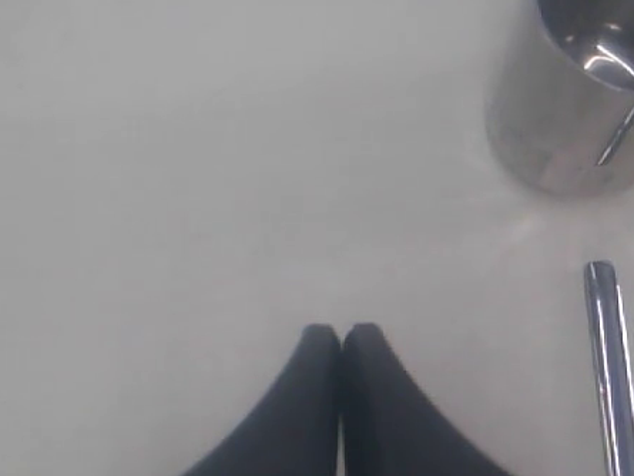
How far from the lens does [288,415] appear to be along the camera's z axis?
0.086m

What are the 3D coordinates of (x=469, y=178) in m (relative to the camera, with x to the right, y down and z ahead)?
(0.060, -0.023, 0.271)

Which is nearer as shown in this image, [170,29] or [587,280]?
[587,280]

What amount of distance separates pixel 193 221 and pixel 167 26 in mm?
93

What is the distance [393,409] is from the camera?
0.287 ft

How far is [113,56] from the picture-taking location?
0.300 m

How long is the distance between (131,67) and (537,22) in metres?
0.174

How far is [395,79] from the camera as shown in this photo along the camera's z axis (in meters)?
0.288

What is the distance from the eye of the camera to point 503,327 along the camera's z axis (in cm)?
25.1

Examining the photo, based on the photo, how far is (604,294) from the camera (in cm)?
25.0

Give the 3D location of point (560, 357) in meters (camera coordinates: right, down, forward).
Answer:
(0.085, 0.042, 0.246)

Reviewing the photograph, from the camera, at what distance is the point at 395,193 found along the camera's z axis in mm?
271

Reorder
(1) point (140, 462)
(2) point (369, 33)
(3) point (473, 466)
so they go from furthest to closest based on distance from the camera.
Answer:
(2) point (369, 33) → (1) point (140, 462) → (3) point (473, 466)

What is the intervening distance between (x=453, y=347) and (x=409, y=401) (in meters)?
0.165

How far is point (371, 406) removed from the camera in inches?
3.49

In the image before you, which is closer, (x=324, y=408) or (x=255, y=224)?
(x=324, y=408)

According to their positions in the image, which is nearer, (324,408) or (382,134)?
(324,408)

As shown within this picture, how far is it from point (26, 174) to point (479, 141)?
0.591ft

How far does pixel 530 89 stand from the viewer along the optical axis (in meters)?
0.217

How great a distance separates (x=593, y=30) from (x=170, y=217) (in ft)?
0.581

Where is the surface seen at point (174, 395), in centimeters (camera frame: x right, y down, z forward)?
(-4.9, 5.5, 25.0)

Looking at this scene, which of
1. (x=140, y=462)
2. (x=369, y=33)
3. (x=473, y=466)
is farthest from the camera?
(x=369, y=33)
